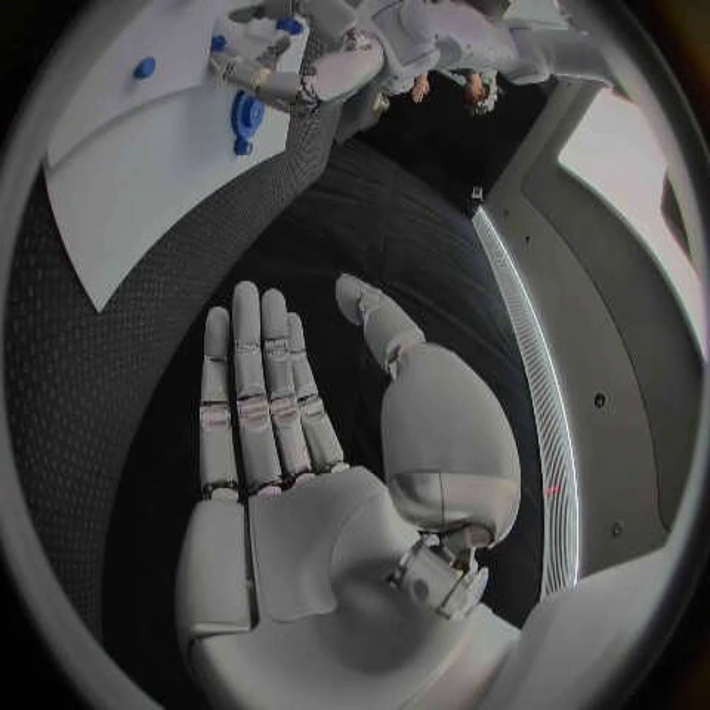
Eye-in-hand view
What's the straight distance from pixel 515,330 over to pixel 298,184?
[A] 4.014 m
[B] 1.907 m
B
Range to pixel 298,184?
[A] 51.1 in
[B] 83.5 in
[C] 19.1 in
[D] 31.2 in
C
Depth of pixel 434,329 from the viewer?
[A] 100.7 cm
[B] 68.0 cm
A
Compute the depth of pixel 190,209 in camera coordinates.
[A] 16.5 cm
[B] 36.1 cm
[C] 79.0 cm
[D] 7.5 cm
A
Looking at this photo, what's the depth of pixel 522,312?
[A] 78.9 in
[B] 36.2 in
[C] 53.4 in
C
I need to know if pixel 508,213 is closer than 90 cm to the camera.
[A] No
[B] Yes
A
